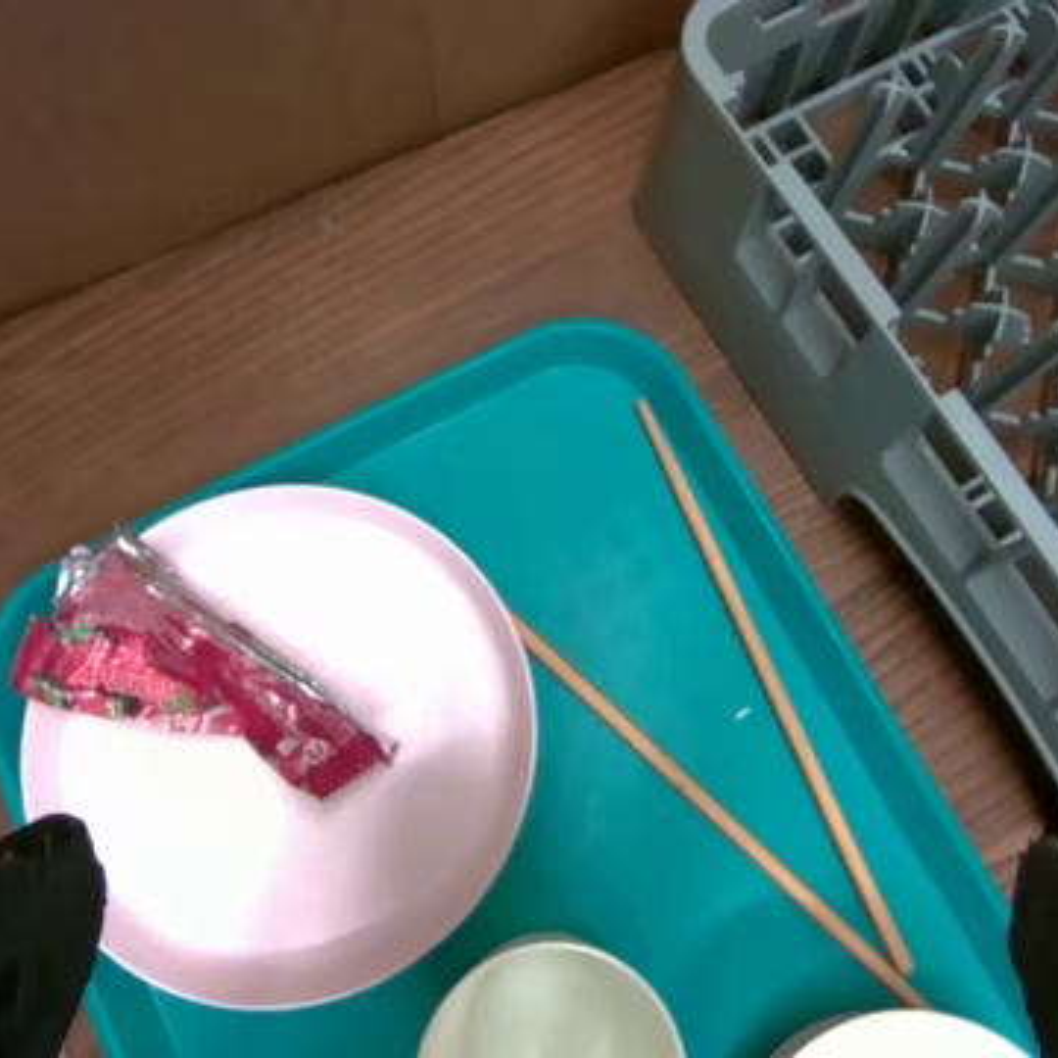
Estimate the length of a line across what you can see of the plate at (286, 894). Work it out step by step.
Real size ≈ 18.6 cm
Edge pixels: (139, 973), (436, 532)
Apparent size = √((436 - 139)² + (973 - 532)²) = 532 px
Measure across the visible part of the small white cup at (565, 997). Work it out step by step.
Real size ≈ 5.9 cm
Edge pixels: (448, 997), (659, 997)
Apparent size = 659 - 448 = 211 px
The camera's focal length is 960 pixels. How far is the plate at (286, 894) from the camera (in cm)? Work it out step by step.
Distance = focal length × real size / apparent size = 960 × 18.6 / 532 = 33.6 cm
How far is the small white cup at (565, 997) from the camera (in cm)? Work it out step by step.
Distance = focal length × real size / apparent size = 960 × 5.9 / 211 = 26.8 cm
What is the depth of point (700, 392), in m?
0.40
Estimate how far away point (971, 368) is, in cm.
39.0
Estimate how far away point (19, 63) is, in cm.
29.4
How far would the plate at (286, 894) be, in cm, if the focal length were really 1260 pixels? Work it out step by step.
Distance = focal length × real size / apparent size = 1260 × 18.6 / 532 = 44.1 cm
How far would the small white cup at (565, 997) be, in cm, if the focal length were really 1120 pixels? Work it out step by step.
Distance = focal length × real size / apparent size = 1120 × 5.9 / 211 = 31.3 cm
